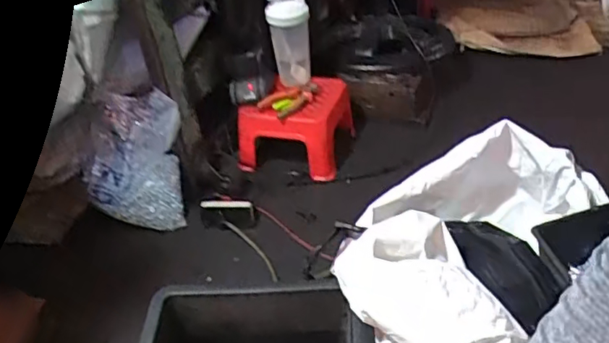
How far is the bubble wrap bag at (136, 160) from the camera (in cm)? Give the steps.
Edge pixels: (155, 88), (155, 230)
Physical span ≈ 29.4 cm
Apparent span = 230 - 88 = 142 px
Focal length ≈ 570 px
Depth = focal length * physical span / apparent span = 570 * 29.4 / 142 = 118.0 cm
